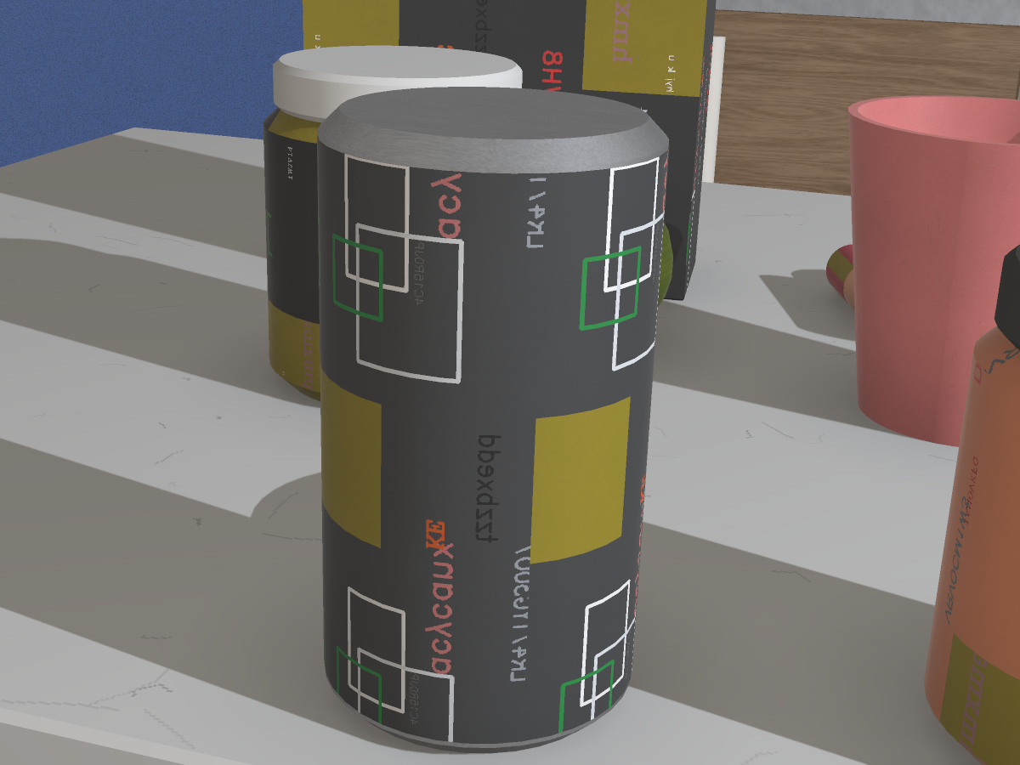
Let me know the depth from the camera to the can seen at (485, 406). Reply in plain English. The depth is 25.6cm.
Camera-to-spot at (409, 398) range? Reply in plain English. Estimated at 25.9cm.
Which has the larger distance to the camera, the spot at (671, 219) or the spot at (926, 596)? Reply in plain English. It would be the spot at (671, 219).
